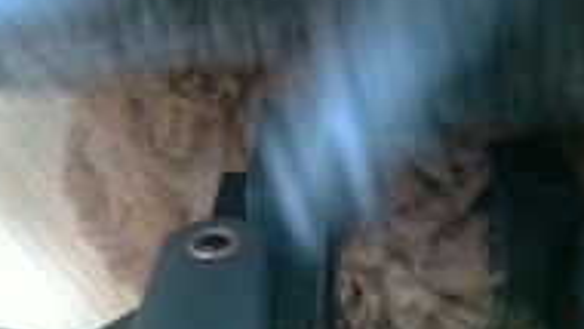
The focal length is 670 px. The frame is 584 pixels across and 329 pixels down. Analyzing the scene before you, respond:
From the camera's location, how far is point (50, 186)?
0.564 ft

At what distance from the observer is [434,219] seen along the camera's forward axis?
0.275ft

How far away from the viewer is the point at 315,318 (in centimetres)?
8.1

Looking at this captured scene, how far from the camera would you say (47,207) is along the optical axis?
16.7cm

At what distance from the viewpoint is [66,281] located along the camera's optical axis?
0.503ft

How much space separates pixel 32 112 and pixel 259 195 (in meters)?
0.129

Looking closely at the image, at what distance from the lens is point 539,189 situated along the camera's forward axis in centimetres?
7.5

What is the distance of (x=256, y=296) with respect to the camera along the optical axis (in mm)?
67

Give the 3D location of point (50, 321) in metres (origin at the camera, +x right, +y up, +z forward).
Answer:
(-0.050, -0.032, 0.145)

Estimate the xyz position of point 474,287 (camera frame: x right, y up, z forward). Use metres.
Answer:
(0.022, -0.015, 0.082)

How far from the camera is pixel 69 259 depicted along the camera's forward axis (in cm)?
15.7

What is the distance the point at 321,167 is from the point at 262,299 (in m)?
0.020

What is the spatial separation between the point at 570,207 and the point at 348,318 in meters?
0.030

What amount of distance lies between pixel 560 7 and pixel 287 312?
0.152 feet

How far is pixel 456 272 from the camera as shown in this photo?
8.2 centimetres

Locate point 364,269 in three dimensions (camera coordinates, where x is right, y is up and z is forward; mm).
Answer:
(9, -13, 84)
